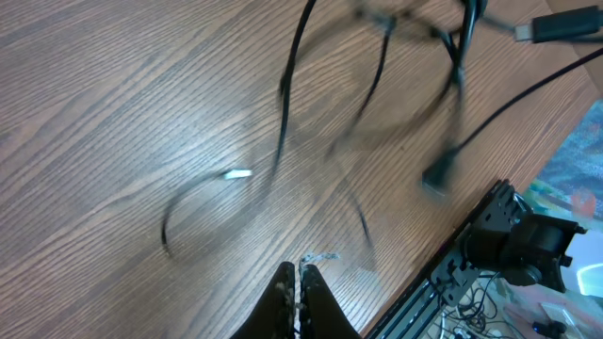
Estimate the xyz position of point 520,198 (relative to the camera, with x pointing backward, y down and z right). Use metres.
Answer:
(-0.543, 0.051, 0.391)

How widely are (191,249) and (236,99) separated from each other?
0.206m

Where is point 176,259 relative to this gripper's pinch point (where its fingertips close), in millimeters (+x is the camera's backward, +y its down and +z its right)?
(-280, 76, -153)

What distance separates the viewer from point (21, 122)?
0.338 meters

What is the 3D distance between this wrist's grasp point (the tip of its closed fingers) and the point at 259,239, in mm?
326

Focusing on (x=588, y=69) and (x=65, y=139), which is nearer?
(x=65, y=139)

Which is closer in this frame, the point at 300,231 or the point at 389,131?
the point at 300,231

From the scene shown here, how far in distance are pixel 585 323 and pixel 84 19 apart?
74.02 inches

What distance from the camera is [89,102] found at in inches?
14.25

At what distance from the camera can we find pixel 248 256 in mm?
404

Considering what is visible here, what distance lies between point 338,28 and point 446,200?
33.8cm

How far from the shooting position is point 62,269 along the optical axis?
0.335 metres

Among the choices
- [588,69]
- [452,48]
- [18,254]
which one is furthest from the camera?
[588,69]

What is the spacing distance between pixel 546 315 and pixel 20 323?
6.097 ft

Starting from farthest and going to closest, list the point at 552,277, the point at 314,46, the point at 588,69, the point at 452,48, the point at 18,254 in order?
the point at 588,69 > the point at 452,48 > the point at 314,46 > the point at 552,277 > the point at 18,254

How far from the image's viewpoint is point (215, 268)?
1.276 ft

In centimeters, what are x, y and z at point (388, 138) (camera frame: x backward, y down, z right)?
(-49.8, -5.0, 14.0)

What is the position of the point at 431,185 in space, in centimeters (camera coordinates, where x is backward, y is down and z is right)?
(-51.7, 2.6, 22.0)

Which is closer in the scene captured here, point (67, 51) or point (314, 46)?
point (67, 51)

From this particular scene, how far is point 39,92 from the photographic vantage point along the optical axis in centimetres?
34.6

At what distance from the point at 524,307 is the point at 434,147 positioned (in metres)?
1.463

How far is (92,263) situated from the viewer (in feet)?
1.133

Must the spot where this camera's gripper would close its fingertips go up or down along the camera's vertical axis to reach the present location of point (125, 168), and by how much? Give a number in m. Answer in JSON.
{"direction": "up", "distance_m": 0.036}

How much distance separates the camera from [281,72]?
1.469 ft

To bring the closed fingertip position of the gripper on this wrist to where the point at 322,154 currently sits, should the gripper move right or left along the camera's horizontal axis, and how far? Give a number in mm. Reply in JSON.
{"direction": "right", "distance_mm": 31}

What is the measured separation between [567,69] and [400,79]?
18.33 inches

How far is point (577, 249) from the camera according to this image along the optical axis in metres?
0.341
